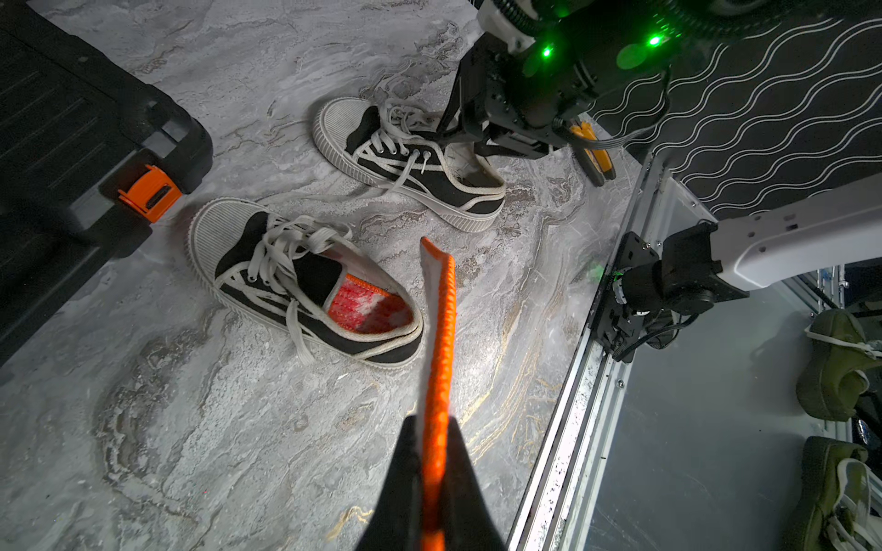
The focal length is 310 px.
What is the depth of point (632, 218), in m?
0.540
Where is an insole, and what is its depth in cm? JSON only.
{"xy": [366, 306], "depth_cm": 29.1}
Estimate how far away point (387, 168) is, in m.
0.380
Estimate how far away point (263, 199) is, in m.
0.338
